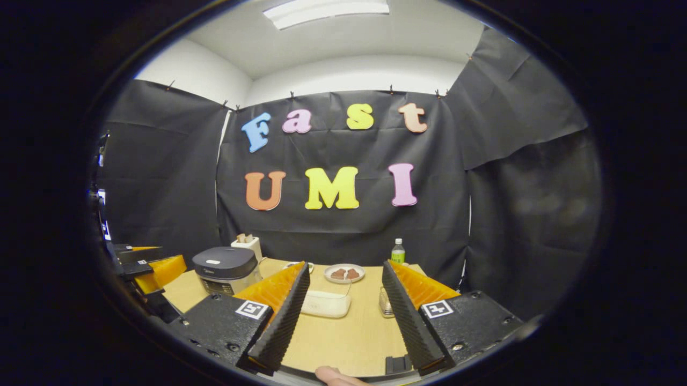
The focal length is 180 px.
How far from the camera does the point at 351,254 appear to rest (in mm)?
1043

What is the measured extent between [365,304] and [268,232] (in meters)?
0.826

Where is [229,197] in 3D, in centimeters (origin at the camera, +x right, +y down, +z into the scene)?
(-81.4, -0.4, 107.5)

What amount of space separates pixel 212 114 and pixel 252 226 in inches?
43.57

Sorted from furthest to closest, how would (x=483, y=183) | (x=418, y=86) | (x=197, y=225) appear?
(x=418, y=86)
(x=197, y=225)
(x=483, y=183)

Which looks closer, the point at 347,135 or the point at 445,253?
the point at 445,253

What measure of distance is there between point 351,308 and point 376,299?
10.6 cm

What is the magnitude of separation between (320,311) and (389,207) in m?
0.781

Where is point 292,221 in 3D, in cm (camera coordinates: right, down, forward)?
(-30.8, 17.9, 107.8)

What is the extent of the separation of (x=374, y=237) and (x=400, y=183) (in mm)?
414

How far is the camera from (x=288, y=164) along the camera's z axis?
111.7 centimetres

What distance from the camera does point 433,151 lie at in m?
0.983

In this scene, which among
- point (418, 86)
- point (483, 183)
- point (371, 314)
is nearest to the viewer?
point (371, 314)

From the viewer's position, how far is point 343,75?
4.808ft

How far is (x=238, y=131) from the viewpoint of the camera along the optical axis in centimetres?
113.7

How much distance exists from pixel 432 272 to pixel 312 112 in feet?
4.983

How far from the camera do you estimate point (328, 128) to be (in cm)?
110.0

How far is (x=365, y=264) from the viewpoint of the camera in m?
1.025

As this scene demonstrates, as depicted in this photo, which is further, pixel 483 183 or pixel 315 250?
pixel 315 250

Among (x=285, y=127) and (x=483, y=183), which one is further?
(x=285, y=127)

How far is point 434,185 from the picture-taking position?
97.0cm

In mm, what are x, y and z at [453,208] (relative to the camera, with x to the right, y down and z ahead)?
(709, 81, 909)

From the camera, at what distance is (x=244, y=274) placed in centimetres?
41.7
